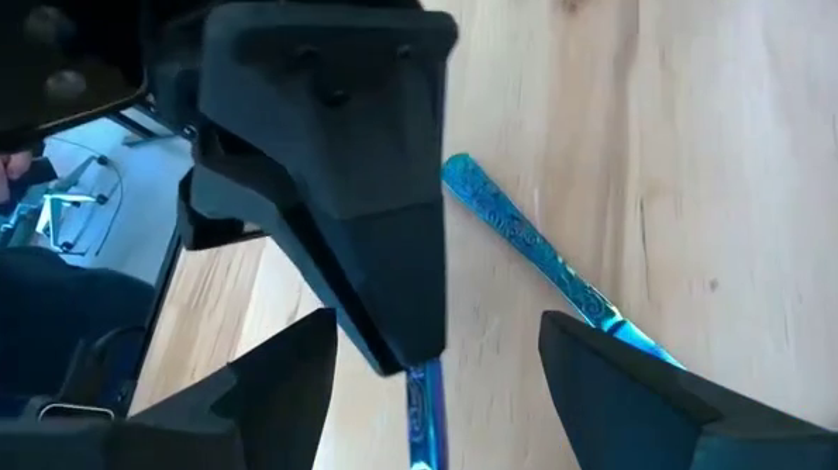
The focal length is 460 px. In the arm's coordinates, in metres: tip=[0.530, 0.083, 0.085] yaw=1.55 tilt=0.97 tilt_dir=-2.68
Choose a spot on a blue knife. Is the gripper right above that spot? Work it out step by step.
Blue knife: pixel (465, 178)
Where the gripper would land: (442, 328)
Gap right in the image: about -0.027 m, ignoring height (the point only appears right of the landing spot because of the viewpoint)
Gap up in the image: about 0.102 m
Image right, in the arm's axes = (cos(yaw), sin(yaw)) = (cos(1.55), sin(1.55)) = (0.021, 1.000)
Image up, in the arm's axes = (-sin(yaw), cos(yaw)) = (-1.000, 0.021)
Move = gap right * image right + gap up * image up = -0.027 * (0.021, 1.000) + 0.102 * (-1.000, 0.021) = (-0.103, -0.025) m
New position = tip + move = (0.530, 0.083) + (-0.103, -0.025) = (0.427, 0.058) m
Distance to move = sqrt((-0.103)^2 + (-0.025)^2) = 0.106 m
Lined up (within 0.02 m)? 0.106 >= 0.02, so no
